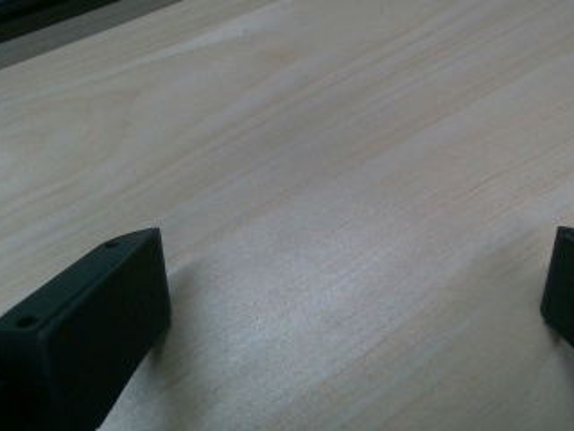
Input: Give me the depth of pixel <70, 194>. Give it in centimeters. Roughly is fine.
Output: 16
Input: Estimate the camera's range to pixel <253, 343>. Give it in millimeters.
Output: 125
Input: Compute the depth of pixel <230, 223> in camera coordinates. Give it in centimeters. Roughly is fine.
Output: 15
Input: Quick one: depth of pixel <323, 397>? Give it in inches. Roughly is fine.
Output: 5
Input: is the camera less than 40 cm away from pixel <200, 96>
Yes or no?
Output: yes
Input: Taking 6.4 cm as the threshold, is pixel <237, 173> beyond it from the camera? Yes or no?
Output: yes
